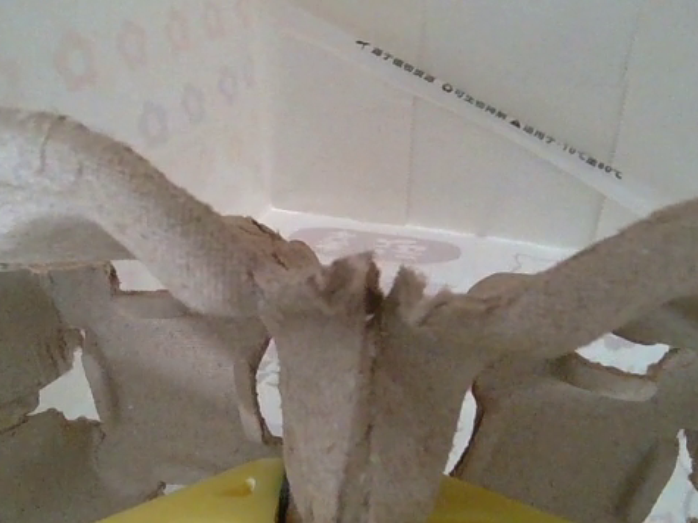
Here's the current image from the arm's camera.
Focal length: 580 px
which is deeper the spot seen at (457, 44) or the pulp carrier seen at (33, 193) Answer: spot seen at (457, 44)
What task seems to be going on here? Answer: The robot seems to be gripping a molded pulp carrier to move it into or out of a white container.
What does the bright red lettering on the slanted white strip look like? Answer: The lettering on the strip is dark, not bright red, and includes Chinese characters.
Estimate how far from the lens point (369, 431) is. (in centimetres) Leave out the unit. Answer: 5.7
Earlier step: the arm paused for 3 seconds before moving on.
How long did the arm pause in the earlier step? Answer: 3 seconds
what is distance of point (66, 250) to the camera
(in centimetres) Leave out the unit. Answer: 7.1
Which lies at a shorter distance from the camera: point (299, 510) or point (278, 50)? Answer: point (299, 510)
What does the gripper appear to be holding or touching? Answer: A grey-brown molded pulp carrier
